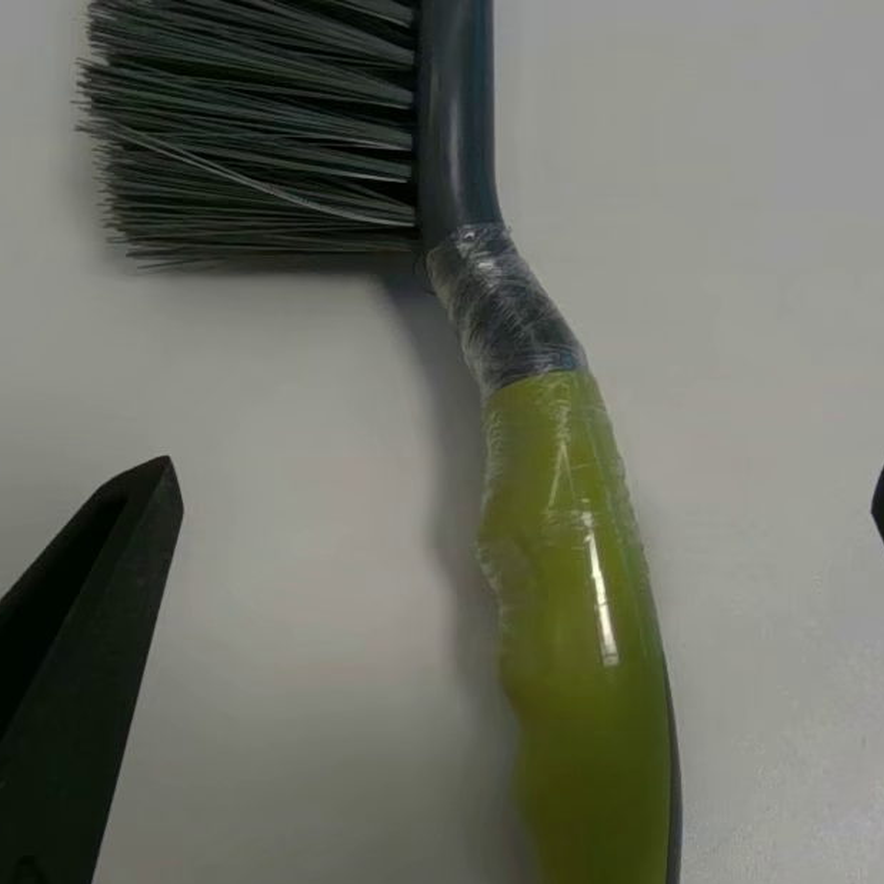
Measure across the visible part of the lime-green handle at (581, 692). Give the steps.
True size ≈ 2.6 cm
Edge pixels: (511, 704), (665, 680)
Size in pixels = √((665 - 511)² + (704 - 680)²) = 156 px
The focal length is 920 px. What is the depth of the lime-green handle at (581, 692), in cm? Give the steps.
Depth = focal length × true size / size in pixels = 920 × 2.6 / 156 = 15.3 cm
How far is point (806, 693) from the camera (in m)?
0.176
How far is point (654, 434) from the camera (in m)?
0.188
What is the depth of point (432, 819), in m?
0.171
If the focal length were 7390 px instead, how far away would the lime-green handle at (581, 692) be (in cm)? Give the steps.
Depth = focal length × true size / size in pixels = 7390 × 2.6 / 156 = 123.2 cm
